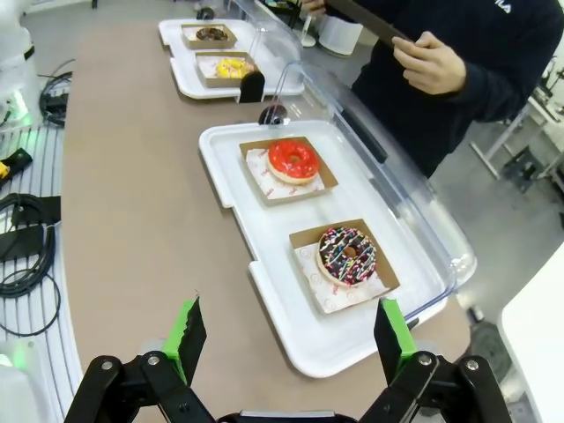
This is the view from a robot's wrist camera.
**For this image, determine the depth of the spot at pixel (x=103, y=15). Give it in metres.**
2.609

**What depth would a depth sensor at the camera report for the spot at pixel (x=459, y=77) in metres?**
0.418

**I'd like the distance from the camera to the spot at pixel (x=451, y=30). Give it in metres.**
0.514

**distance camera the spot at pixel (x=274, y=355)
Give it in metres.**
0.389

